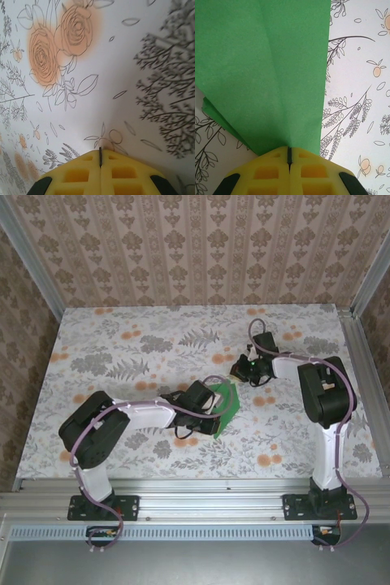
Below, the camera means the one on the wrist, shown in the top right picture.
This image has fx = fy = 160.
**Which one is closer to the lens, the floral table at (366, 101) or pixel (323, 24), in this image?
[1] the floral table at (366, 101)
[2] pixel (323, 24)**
[2]

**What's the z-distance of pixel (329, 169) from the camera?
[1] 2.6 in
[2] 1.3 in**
[1]

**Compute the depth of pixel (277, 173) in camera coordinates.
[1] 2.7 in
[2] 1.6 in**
[1]

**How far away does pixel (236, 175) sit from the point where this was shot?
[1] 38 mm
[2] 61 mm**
[2]

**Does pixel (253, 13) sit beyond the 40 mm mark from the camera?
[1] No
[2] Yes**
[2]

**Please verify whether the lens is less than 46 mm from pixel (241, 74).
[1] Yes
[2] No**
[2]

